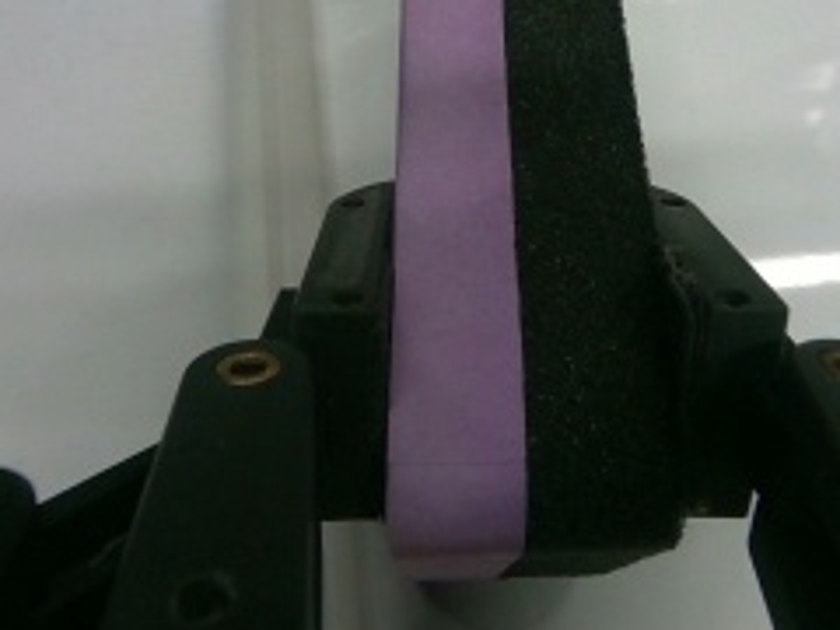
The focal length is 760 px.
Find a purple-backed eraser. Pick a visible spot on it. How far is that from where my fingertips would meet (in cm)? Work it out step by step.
Where the fingertips would meet: pixel (498, 271), depth ≈ 11.4 cm
Purple-backed eraser: pixel (456, 411), depth ≈ 6.8 cm
Forward = object depth - fingertip depth = 6.8 - 11.4 = -4.6 cm
Right of the fingertips ≈ -0.8 cm
Down from the fingertips ≈ 1.0 cm
Total distance = √(forward² + right² + down²) = √((-4.6)² + (-0.8)² + 1.0²) = 4.8 cm
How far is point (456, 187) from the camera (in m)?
0.07
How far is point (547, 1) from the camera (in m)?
0.09
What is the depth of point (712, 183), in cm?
14.2
